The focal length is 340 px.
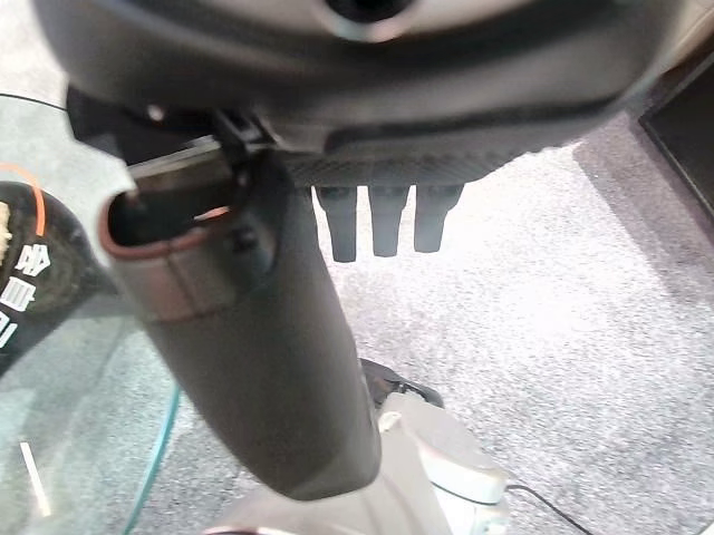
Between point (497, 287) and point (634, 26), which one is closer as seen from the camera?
point (634, 26)

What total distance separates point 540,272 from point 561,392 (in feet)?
0.608

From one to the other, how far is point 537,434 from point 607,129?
0.532 meters

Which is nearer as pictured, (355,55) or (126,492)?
(355,55)

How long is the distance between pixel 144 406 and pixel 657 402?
807mm

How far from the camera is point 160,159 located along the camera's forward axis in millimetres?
52

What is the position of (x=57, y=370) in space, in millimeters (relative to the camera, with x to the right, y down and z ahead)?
(-527, 164, 582)

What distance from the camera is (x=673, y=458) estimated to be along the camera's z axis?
0.473m

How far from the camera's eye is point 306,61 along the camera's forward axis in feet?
0.137

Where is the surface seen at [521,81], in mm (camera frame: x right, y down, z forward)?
(22, -26, 45)

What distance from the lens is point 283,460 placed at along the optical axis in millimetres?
77

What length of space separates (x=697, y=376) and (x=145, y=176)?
2.353ft

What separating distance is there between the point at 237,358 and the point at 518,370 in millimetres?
540

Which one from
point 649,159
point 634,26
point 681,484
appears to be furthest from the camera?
point 649,159

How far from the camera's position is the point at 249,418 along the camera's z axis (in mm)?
69

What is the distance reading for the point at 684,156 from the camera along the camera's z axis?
1.778 feet

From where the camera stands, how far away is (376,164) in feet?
0.206

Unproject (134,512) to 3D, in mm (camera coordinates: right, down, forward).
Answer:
(-356, 375, 527)

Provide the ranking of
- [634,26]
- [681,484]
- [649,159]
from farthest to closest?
[649,159] > [681,484] > [634,26]

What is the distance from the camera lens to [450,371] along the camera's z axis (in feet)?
1.699

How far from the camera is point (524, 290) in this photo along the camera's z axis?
0.534m

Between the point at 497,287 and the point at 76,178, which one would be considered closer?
the point at 497,287

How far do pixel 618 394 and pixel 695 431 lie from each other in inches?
4.69
